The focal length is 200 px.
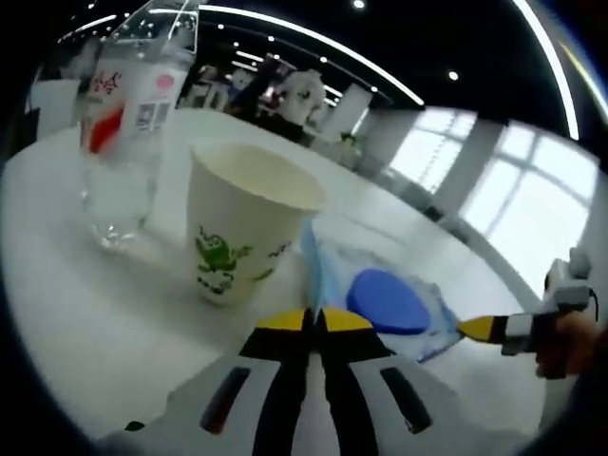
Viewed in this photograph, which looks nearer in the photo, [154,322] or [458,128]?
[154,322]

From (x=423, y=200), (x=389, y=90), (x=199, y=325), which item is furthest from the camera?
(x=389, y=90)

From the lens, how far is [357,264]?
194 millimetres

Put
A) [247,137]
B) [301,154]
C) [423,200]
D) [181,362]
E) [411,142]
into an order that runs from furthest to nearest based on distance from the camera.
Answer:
[411,142], [423,200], [301,154], [247,137], [181,362]

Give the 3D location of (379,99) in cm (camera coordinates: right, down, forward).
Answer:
(199.6, -366.6, 491.9)

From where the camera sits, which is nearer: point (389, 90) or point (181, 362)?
point (181, 362)

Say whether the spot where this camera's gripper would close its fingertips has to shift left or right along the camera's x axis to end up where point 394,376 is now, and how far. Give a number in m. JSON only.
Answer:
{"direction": "right", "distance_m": 0.030}

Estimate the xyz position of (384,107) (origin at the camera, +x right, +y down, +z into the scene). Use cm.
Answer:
(218.3, -348.6, 510.4)

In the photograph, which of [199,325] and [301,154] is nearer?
[199,325]

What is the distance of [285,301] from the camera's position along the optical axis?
0.425 ft

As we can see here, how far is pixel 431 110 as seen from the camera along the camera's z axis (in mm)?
3285

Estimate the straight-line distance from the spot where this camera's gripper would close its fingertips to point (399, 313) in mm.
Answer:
93

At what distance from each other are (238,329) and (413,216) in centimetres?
84.2

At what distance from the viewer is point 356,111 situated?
496.2cm

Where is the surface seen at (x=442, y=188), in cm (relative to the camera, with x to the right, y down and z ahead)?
(204.7, -54.3, 266.5)

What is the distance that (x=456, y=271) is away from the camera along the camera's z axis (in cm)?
44.0

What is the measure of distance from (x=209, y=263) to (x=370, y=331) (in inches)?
3.19

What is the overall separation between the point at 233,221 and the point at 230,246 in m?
0.013

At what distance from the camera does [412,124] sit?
3.803 metres

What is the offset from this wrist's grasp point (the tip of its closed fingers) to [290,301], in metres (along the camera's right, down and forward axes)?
(-0.013, 0.004, 0.007)

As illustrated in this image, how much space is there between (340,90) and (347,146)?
3.107 meters

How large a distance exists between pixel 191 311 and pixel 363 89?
6.180m

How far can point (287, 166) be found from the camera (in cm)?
11.4

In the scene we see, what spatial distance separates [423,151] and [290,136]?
2.668m

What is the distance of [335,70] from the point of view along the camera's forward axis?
4221 mm

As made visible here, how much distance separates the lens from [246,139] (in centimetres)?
48.8

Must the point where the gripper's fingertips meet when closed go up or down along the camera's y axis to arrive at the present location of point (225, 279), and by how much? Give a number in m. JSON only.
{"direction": "up", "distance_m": 0.024}
